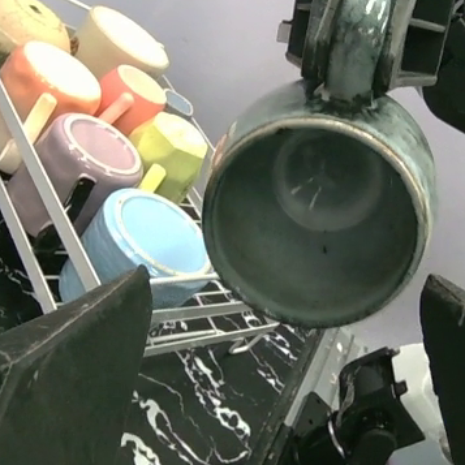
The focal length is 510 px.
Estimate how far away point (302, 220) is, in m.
0.214
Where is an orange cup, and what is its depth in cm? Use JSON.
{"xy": [132, 94], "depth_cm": 50.5}
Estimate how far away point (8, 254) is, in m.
0.450
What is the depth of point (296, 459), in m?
0.507
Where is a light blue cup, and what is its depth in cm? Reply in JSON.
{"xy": [137, 229], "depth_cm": 38.2}
